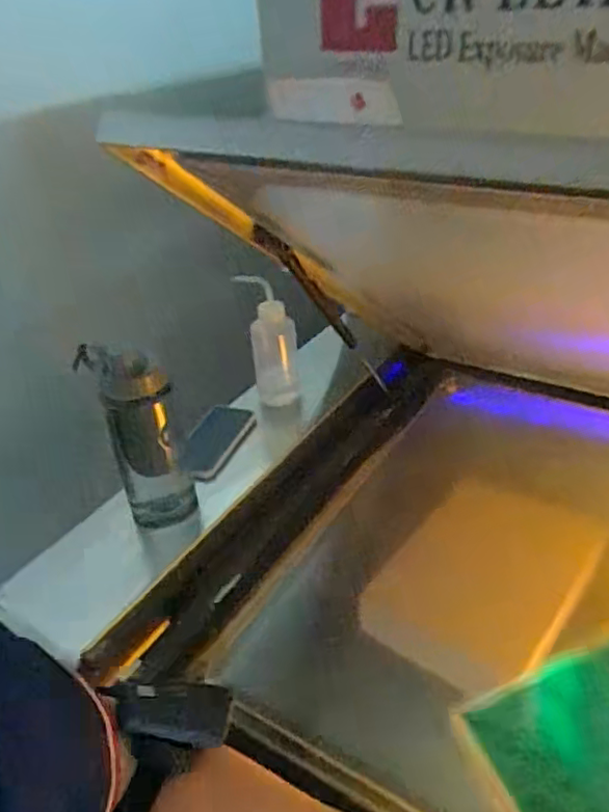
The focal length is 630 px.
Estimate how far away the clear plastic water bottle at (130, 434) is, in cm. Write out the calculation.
Opposite edges: (99, 345), (173, 525)
Real size: about 24.8 cm
Size in pixels = sqrt((173 - 99)^2 + (525 - 345)^2) = 195 px
Distance from the camera = focal length * real size / size in pixels = 630 * 24.8 / 195 = 80.1 cm
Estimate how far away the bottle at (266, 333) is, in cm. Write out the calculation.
Opposite edges: (256, 275), (285, 406)
Real size: about 22.8 cm
Size in pixels = sqrt((285 - 256)^2 + (406 - 275)^2) = 134 px
Distance from the camera = focal length * real size / size in pixels = 630 * 22.8 / 134 = 107.2 cm
